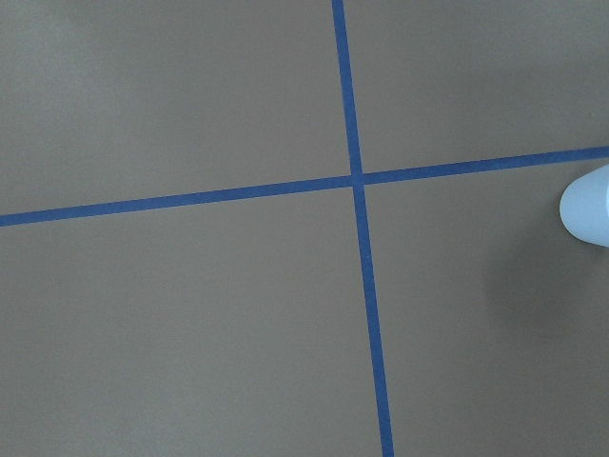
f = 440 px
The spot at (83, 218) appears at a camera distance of 40.2 cm.
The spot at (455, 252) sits 38.7 cm from the camera.
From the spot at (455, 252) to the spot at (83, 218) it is 33.5 cm.
